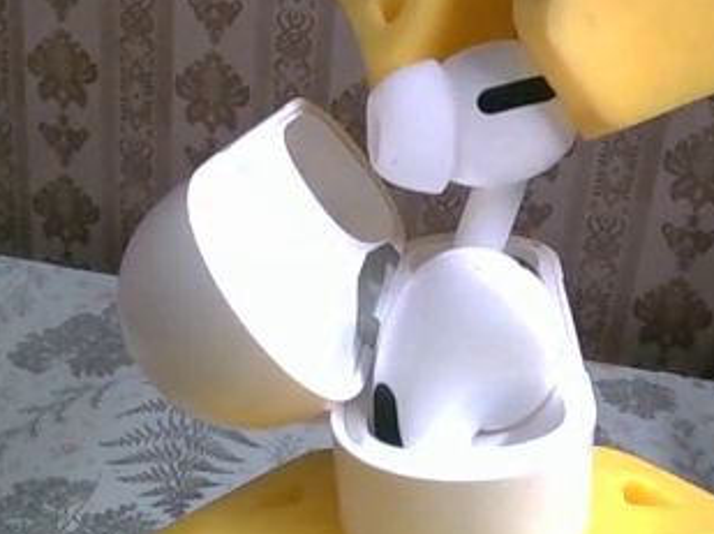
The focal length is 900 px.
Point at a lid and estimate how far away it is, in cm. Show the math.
Position in the image: (239, 306)
Edge pixels: (193, 175), (345, 395)
Apparent size = sqrt((345 - 193)**2 + (395 - 175)**2) = 267 px
True size ~ 2.0 cm
Distance from the camera = focal length * true size / apparent size = 900 * 2.0 / 267 = 6.7 cm
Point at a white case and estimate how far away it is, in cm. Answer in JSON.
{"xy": [470, 525], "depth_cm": 6.4}
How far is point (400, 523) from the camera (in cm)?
6.5
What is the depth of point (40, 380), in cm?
62.5
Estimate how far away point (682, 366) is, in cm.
79.4
